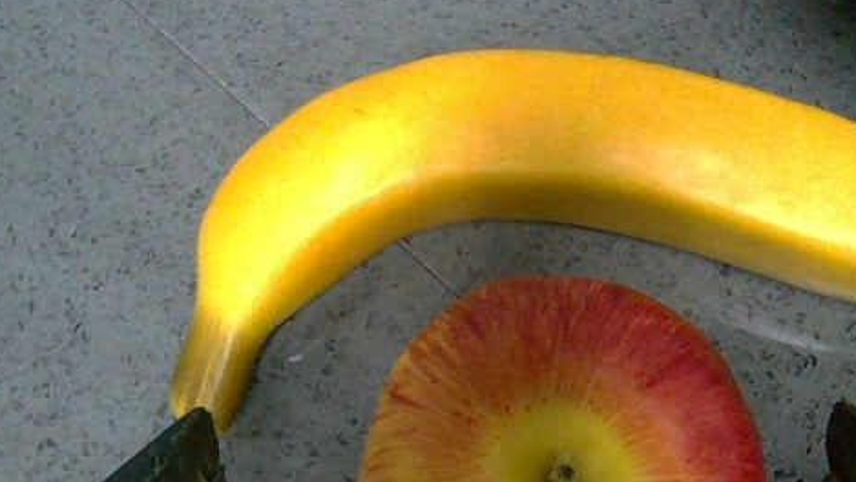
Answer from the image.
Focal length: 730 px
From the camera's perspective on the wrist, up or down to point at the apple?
down
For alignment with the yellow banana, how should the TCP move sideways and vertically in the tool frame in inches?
2.3 right, 0.3 up
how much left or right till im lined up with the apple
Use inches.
0.3 right
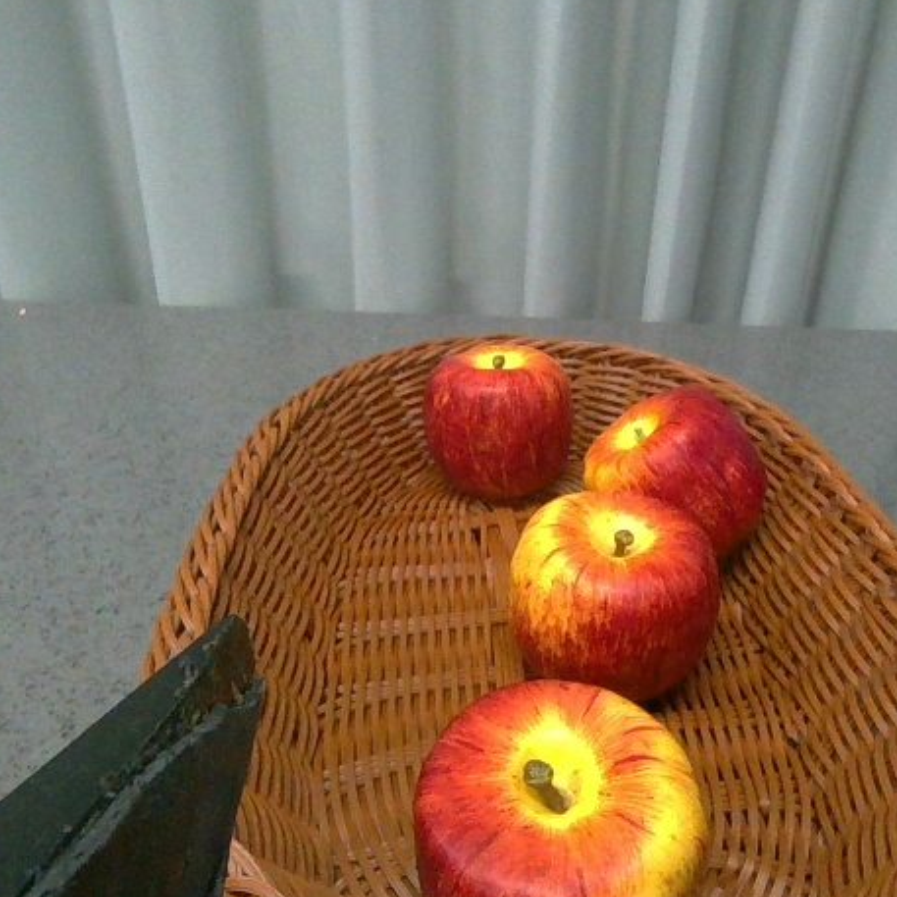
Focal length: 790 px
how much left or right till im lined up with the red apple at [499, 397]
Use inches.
0.3 left
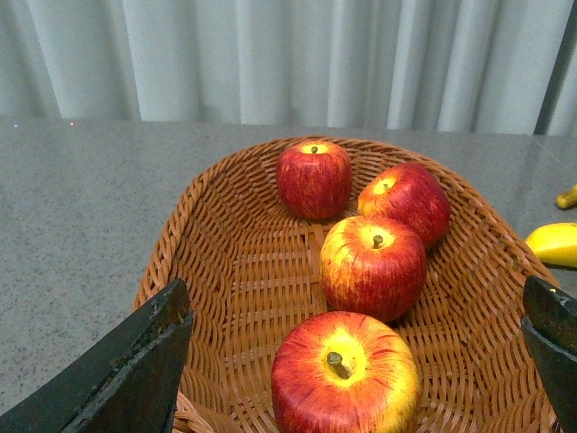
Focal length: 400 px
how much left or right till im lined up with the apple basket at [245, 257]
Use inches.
2.6 left
